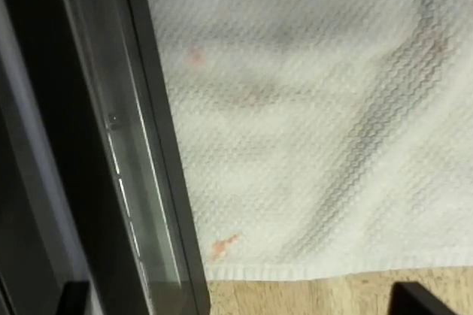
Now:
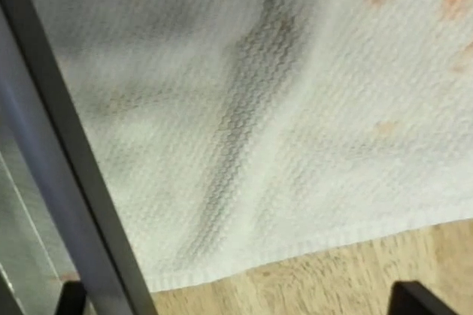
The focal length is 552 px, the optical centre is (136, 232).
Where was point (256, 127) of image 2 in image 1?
[385, 138]
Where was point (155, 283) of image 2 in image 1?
[254, 272]
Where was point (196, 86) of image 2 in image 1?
[335, 92]
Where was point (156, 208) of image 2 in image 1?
[271, 201]
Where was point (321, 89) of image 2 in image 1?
[459, 111]
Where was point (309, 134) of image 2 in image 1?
[437, 152]
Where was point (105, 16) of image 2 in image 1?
[262, 14]
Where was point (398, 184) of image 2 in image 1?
out of view
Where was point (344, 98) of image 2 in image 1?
out of view
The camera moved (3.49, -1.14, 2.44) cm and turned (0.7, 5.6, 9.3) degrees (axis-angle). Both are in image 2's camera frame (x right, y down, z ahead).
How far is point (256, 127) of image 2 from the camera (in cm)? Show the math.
Match in image 1: (385, 138)
Lens distortion: small
With the camera's turn undone = (385, 138) rotated by (-0.7, -5.6, -9.3) degrees = (305, 115)
Shift in x = 305 - 256 = 49 px
Pixels from centre = 305 - 136 = 169 px
Depth = (focal length · move right - pixels from centre · move ahead) / shift = (552 · 3.49 - 169 · 2.44) / 49 = (1926.48 - 412.36) / 49 = 1514.12 / 49 = 30.9 cm
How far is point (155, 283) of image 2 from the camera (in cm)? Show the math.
Match in image 1: (254, 272)
Lens distortion: small
With the camera's turn undone = (254, 272) rotated by (-0.7, -5.6, -9.3) degrees = (204, 263)
Shift in x = 204 - 155 = 49 px
Pixels from centre = 204 - 136 = 68 px
Depth = (focal length · move right - pixels from centre · move ahead) / shift = (552 · 3.49 - 68 · 2.44) / 49 = (1926.48 - 165.92) / 49 = 1760.56 / 49 = 35.9 cm
